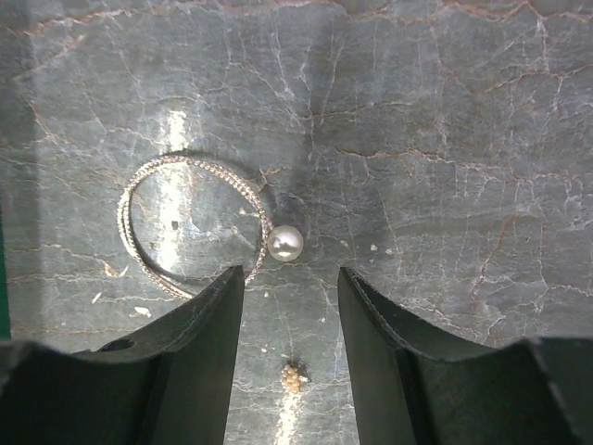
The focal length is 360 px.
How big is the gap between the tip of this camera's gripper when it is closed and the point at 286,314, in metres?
0.037

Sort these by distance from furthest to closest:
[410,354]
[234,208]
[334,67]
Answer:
[234,208] → [334,67] → [410,354]

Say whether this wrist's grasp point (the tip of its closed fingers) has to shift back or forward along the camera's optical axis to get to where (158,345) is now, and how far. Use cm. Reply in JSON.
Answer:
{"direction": "back", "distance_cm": 7.7}

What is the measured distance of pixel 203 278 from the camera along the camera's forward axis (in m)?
0.172

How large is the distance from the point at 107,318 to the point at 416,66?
0.183m

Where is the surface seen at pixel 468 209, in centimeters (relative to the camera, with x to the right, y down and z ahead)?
(7.5, -0.6, 15.6)

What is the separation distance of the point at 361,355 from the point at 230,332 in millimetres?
43

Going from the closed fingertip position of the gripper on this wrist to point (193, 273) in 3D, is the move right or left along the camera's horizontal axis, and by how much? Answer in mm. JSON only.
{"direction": "left", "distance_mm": 46}

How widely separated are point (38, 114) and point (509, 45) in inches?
7.38

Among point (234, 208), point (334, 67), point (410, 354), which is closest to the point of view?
point (410, 354)

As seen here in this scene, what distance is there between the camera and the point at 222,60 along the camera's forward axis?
0.139 metres

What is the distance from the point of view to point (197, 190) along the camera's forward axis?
0.515 ft

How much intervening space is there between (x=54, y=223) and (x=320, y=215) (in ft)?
0.399

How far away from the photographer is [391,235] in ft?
0.529

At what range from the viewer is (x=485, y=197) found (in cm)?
15.4

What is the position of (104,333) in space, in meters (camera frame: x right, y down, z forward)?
(-0.098, 0.056, 0.185)

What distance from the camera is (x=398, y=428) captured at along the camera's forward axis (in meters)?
0.069

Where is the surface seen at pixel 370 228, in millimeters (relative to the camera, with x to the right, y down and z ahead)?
(33, 2, 160)

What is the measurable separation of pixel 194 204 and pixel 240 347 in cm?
7.8

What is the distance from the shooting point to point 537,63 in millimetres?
135

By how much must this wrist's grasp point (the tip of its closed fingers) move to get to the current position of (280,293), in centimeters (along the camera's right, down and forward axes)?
(-0.5, 1.3, 2.4)

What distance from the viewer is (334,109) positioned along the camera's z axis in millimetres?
144

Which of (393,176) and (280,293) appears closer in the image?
(393,176)

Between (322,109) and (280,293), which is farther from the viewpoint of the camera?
(280,293)

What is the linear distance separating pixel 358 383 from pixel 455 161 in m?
0.097

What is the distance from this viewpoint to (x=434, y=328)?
0.084 meters

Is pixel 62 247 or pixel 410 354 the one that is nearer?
pixel 410 354
